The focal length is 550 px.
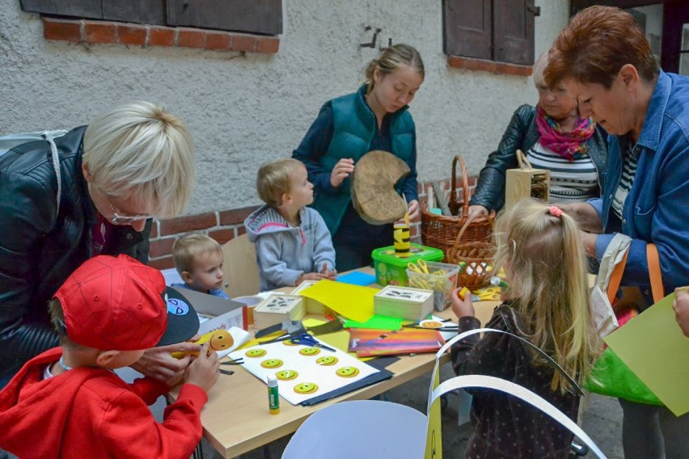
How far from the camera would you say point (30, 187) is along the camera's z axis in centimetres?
138

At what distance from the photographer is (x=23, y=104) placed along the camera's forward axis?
241 cm

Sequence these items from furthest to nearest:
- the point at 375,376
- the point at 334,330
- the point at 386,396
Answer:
the point at 386,396 > the point at 334,330 > the point at 375,376

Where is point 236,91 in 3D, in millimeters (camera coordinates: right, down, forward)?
(-616, -786, 3127)

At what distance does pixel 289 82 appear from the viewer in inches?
133

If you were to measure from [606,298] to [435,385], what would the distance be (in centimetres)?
73

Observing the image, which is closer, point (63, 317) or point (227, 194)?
point (63, 317)

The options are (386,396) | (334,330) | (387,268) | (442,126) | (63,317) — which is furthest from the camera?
(442,126)

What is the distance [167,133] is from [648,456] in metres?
1.88

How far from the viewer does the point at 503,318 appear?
149cm

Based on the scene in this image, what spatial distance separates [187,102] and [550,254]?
2.15 m

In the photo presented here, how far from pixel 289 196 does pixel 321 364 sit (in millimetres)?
1110

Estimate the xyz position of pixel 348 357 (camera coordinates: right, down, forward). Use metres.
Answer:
(0.01, 0.38, 1.64)

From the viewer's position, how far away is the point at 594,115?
5.47 feet

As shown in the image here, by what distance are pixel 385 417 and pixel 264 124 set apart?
2231 millimetres

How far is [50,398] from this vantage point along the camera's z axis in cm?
119

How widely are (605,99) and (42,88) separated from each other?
7.53ft

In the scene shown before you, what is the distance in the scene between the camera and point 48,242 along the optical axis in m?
1.46

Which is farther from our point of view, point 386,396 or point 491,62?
point 491,62

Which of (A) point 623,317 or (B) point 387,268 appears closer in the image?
(A) point 623,317

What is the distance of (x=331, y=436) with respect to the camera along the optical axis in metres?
1.41

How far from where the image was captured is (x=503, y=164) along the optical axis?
297 centimetres

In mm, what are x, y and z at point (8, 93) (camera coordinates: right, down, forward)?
(-1444, -586, 2357)
